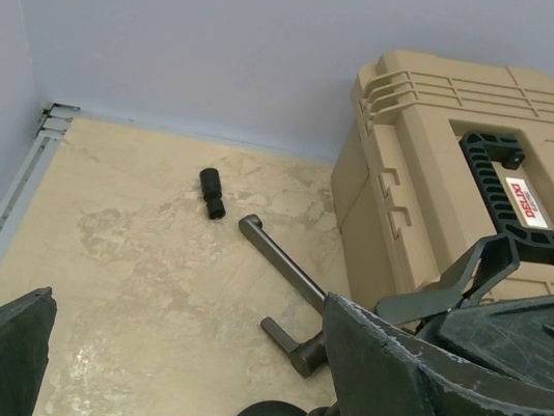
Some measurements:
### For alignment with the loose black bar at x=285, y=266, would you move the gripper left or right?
right

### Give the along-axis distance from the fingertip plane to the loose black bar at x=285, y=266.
9.8 inches

